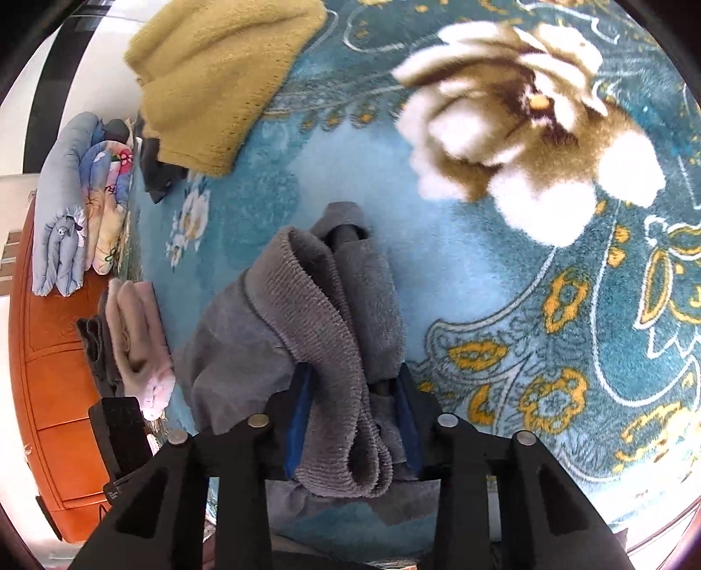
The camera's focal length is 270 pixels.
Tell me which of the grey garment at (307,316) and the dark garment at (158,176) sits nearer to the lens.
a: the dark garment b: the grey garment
b
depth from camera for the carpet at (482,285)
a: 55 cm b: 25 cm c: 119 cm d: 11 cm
d
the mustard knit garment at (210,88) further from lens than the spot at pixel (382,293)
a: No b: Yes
b
